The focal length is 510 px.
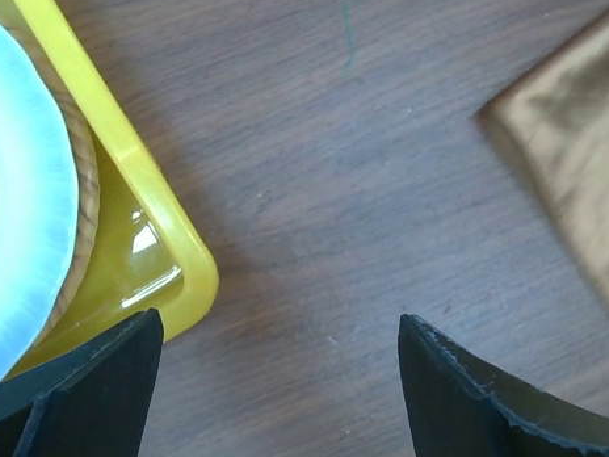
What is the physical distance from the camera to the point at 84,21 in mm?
238

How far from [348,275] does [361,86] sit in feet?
0.30

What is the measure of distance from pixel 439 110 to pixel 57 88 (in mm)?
173

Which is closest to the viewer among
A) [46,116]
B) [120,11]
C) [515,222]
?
[46,116]

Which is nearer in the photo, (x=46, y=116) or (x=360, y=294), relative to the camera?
(x=46, y=116)

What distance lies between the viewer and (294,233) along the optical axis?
0.25m

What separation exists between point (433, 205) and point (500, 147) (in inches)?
1.82

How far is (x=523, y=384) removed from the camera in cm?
9.3

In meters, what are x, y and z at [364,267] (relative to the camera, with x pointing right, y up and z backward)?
(0.029, -0.019, -0.251)

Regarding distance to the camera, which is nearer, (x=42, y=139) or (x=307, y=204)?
(x=42, y=139)

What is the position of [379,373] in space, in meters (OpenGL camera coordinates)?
(0.037, -0.072, -0.252)

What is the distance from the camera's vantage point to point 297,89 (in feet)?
0.82

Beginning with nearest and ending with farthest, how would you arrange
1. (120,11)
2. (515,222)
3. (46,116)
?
(46,116) < (120,11) < (515,222)

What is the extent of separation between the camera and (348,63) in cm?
25.2

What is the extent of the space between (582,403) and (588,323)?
4.2 cm

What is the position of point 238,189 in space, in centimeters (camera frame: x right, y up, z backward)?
(-3.2, 1.8, -24.5)

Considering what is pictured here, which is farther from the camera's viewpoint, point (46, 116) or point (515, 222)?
point (515, 222)

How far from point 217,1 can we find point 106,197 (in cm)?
10.6

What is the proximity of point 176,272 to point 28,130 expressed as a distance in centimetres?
8.7

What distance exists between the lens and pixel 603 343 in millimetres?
265

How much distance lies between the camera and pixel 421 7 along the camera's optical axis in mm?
256

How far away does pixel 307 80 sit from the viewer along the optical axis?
249 millimetres

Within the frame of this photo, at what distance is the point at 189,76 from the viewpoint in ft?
0.80
